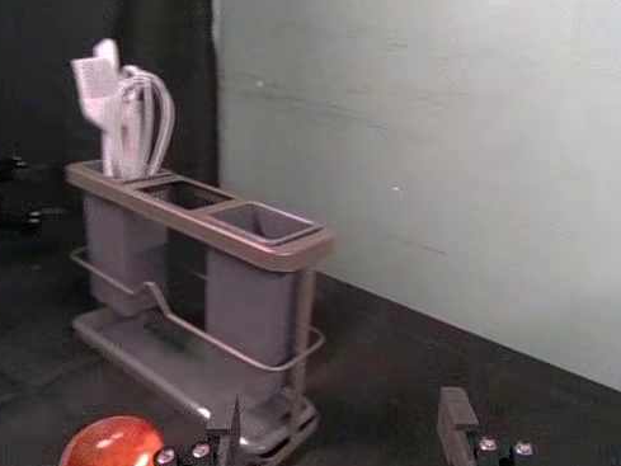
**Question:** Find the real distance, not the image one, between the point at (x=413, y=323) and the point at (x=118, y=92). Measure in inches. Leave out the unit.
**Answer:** 14.4

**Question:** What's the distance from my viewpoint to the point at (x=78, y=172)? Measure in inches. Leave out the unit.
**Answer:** 15.6

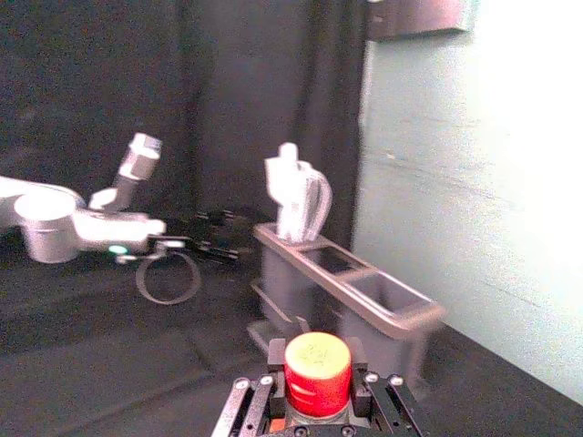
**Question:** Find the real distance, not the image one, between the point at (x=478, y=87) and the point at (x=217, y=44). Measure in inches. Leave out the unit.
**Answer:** 23.8

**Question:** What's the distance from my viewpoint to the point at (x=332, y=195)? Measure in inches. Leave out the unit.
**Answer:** 43.8

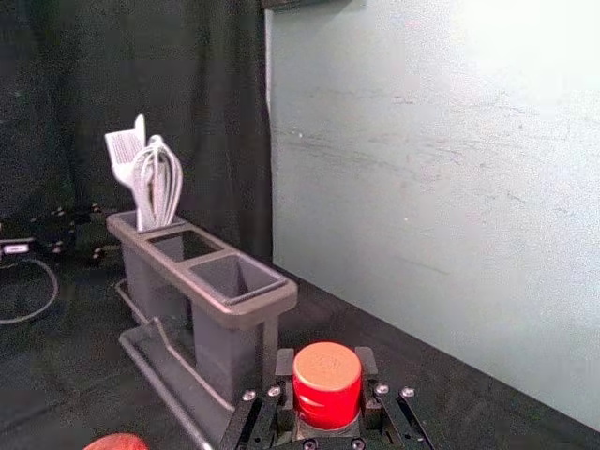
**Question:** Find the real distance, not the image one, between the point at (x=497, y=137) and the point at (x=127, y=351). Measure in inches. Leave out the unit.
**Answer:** 25.5

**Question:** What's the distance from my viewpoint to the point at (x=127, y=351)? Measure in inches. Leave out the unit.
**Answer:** 15.9

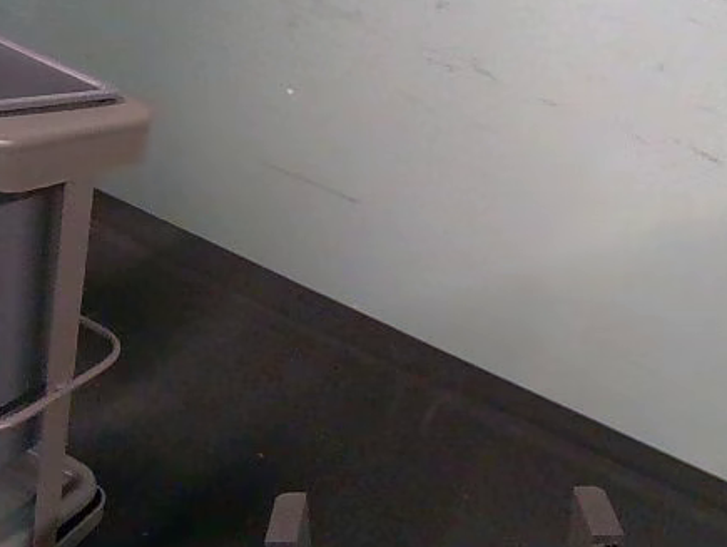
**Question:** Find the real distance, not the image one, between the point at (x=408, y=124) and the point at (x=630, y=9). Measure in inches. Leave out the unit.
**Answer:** 9.8

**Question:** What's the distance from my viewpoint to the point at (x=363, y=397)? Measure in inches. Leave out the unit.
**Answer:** 14.4

